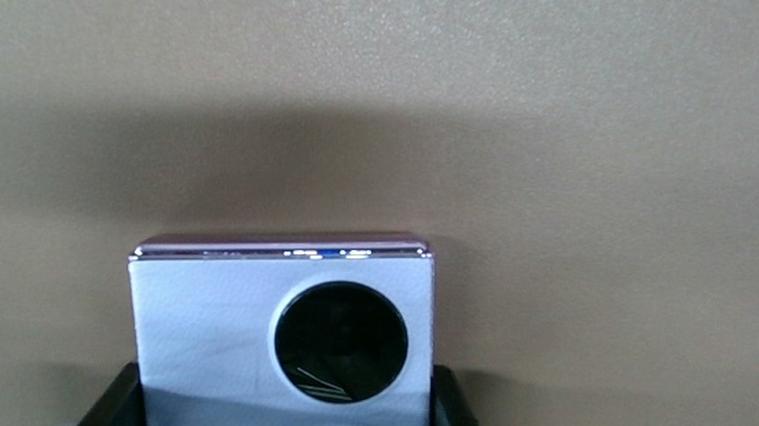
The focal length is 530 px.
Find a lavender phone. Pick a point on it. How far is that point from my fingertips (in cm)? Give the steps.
Where the fingertips would meet: at (289, 384), depth ~ 16.4 cm
Lavender phone: at (285, 363), depth ~ 12.8 cm
Ahead = object depth - fingertip depth = 12.8 - 16.4 = -3.6 cm
Right of the fingertips ~ 0.1 cm
Down from the fingertips ~ -1.9 cm
Distance = sqrt(ahead**2 + right**2 + down**2) = sqrt((-3.6)**2 + 0.1**2 + (-1.9)**2) = 4.1 cm
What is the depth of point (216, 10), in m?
0.129
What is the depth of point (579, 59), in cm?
12.8
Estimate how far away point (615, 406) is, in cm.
14.3
